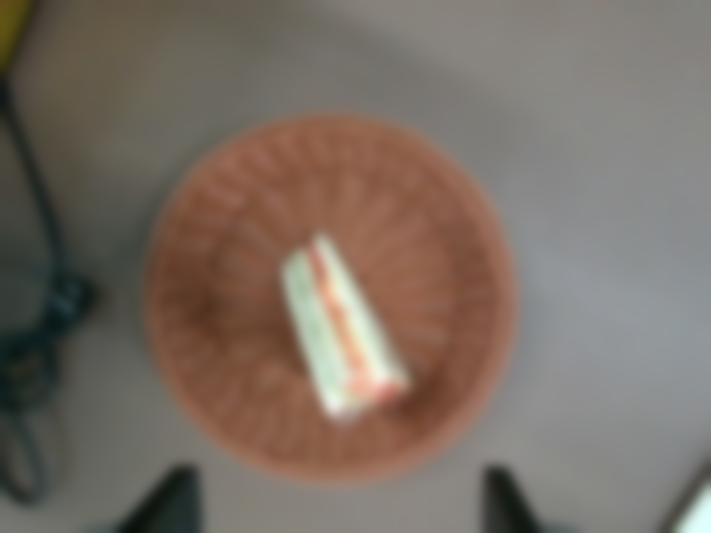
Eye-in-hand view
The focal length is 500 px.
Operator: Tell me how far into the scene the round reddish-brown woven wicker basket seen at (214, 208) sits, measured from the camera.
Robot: roughly 15.8 in
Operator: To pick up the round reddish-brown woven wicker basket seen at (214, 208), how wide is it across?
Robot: roughly 11.3 in
